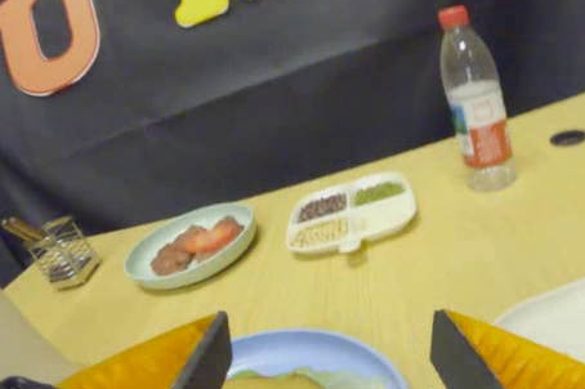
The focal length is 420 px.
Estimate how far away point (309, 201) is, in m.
0.573
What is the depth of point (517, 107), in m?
0.820
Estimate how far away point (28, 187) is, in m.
0.802
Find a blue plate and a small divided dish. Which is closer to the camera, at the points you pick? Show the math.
Blue plate: at (275, 351), depth ≈ 27.3 cm
Small divided dish: at (333, 222), depth ≈ 48.5 cm
Depths: 27.3 < 48.5
Closer to the camera: blue plate
